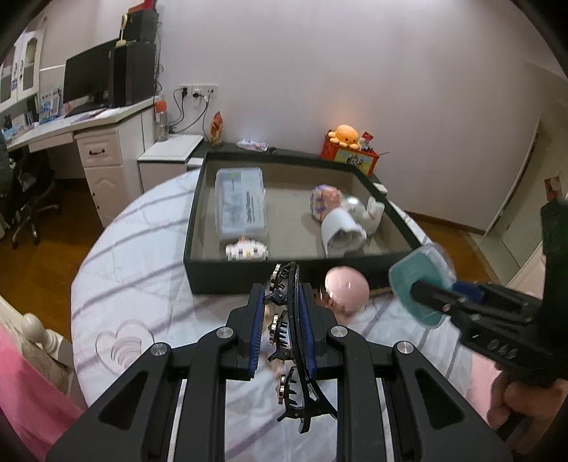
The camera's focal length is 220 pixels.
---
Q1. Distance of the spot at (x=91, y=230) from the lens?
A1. Close to 1049 millimeters.

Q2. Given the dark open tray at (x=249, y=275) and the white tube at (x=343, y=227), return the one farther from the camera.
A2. I'd go with the white tube.

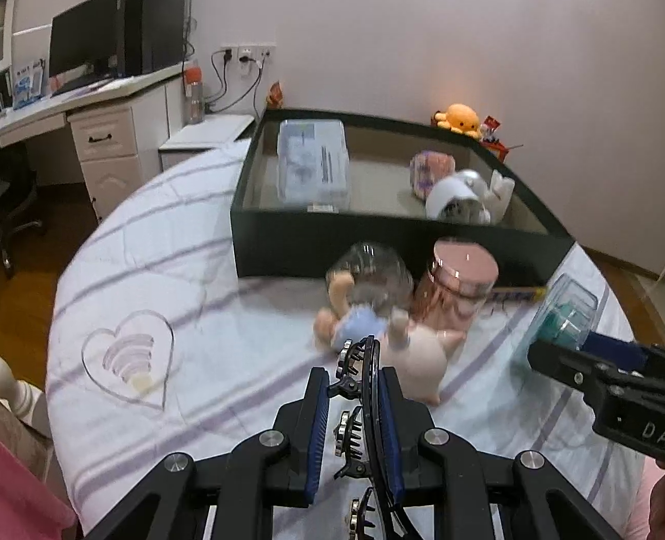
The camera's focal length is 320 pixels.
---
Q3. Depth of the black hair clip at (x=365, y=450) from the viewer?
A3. Estimated at 97 millimeters.

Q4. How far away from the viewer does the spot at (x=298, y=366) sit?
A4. I'd estimate 167 millimeters.

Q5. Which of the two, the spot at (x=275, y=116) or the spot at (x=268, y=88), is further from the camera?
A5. I'd go with the spot at (x=268, y=88).

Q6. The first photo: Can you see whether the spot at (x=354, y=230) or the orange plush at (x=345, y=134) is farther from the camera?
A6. I think the orange plush at (x=345, y=134).

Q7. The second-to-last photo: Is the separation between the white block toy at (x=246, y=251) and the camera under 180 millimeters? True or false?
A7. false

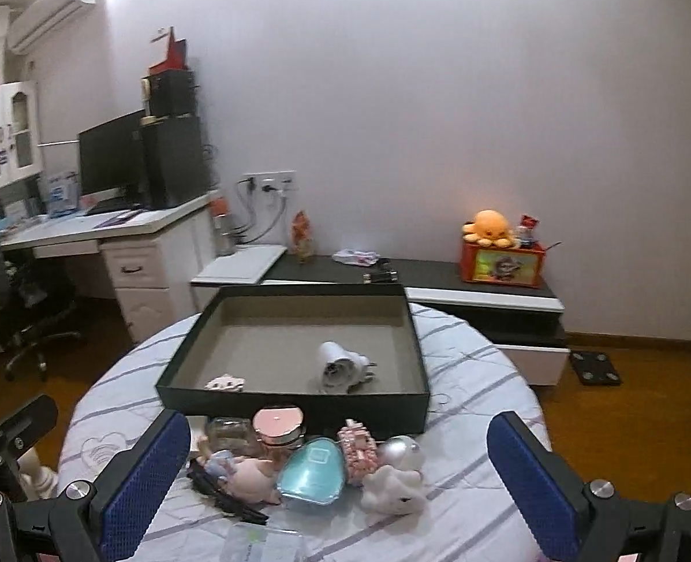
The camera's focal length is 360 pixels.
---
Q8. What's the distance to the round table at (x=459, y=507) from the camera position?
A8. It's roughly 245 millimeters from the lens.

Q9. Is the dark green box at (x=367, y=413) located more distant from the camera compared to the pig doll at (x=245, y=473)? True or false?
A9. true

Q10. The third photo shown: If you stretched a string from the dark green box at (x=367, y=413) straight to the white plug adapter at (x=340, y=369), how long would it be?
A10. It's about 73 millimeters.

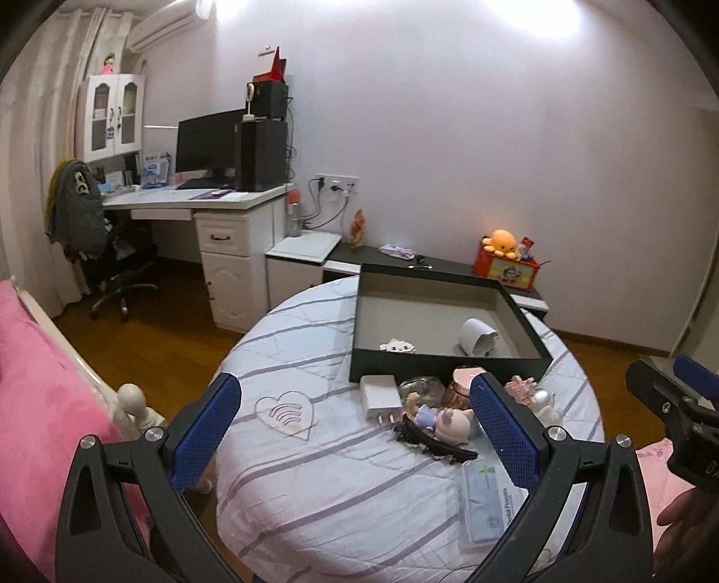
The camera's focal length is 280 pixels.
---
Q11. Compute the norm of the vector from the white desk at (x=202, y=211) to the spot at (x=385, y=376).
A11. ~1169 millimeters

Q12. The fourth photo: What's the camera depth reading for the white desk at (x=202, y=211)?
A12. Roughly 1095 millimeters from the viewpoint.

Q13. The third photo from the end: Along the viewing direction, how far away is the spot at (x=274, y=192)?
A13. Roughly 296 millimeters from the viewpoint.

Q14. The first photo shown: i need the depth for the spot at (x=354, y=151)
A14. Looks like 1193 millimeters.

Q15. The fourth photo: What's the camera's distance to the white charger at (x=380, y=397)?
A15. About 287 millimeters from the camera.

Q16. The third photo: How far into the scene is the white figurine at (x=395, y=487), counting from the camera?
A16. 232 millimeters from the camera.

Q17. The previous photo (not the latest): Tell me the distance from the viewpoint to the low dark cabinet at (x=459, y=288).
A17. That's 1304 millimeters.

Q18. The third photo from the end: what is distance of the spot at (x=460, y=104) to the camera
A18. 1122 millimeters or so.

